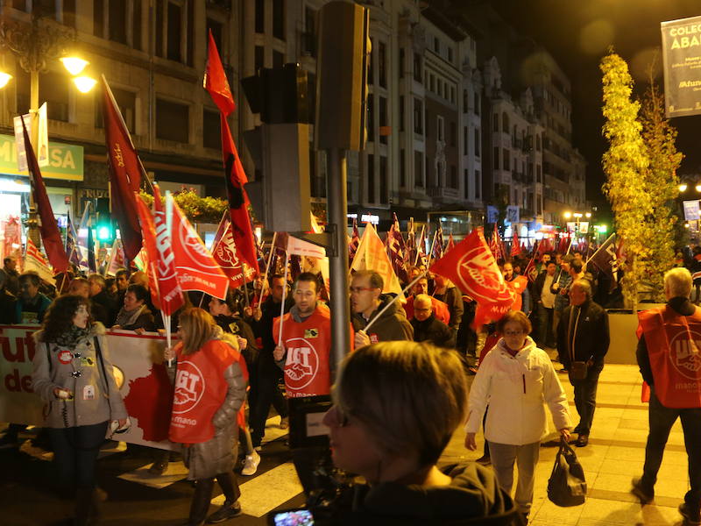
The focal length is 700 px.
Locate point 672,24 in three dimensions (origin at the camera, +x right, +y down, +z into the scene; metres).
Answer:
(4.00, -2.97, 8.64)

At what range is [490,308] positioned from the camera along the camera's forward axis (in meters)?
7.92

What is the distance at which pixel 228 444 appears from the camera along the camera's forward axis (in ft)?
18.1

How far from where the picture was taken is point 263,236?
62.7 feet

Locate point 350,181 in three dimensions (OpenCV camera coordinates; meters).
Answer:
(-0.02, -4.88, 41.60)

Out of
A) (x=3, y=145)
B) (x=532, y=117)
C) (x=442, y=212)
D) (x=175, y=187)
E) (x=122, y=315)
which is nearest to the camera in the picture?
(x=122, y=315)

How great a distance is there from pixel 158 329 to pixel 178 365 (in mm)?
2715

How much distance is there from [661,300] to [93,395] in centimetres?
1324

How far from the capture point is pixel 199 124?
28956 millimetres

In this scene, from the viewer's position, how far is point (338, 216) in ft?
13.5

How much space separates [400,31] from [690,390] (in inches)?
1714

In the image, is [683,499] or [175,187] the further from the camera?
[175,187]

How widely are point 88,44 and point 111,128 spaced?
57.3ft

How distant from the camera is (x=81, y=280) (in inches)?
380

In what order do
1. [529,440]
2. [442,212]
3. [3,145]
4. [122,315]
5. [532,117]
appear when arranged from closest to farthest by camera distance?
[529,440]
[122,315]
[3,145]
[442,212]
[532,117]

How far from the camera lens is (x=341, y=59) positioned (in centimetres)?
411

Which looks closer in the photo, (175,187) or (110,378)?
(110,378)

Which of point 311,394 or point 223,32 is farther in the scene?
point 223,32

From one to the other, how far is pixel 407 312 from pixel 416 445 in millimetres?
8903

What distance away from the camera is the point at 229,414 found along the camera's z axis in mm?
5477

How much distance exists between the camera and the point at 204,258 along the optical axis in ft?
19.4

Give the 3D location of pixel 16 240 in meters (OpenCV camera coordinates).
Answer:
(-7.54, -0.50, 15.87)

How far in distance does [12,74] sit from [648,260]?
18.7 metres
